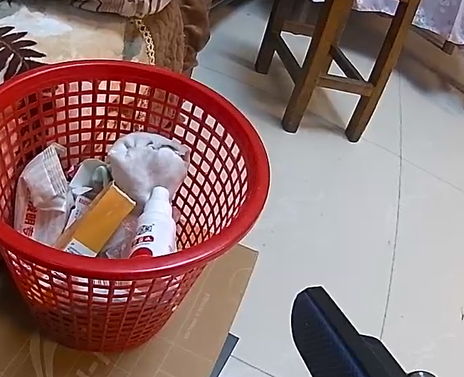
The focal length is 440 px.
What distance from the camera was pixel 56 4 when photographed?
42.9 centimetres

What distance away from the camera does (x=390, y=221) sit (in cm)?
101.5

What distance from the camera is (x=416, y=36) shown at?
225.2cm

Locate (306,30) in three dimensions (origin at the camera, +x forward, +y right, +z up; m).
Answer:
(1.308, 0.252, 0.485)

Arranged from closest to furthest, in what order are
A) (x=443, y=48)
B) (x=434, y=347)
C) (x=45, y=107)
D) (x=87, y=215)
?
1. (x=87, y=215)
2. (x=45, y=107)
3. (x=434, y=347)
4. (x=443, y=48)

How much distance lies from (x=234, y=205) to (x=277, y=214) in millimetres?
613

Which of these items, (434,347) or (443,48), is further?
(443,48)

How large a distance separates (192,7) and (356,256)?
0.61 metres

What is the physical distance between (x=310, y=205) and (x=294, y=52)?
1.875 feet

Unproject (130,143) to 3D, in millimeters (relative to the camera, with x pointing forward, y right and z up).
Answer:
(336, -79, 35)

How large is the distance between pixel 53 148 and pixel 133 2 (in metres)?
0.18

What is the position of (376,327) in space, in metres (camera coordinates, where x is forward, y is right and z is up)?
(0.787, 0.290, -0.263)

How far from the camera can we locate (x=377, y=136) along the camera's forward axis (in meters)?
1.28

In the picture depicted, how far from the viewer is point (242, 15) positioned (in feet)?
5.45

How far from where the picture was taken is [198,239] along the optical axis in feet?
1.23

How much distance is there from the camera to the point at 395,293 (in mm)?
859

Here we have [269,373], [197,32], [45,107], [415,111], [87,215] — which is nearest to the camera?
[87,215]

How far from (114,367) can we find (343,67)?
112.9cm

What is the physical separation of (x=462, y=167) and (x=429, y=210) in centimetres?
35.8

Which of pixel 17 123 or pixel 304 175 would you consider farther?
pixel 304 175

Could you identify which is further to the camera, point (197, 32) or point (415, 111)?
point (415, 111)

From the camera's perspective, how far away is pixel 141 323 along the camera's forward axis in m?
0.31

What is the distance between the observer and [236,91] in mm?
1218
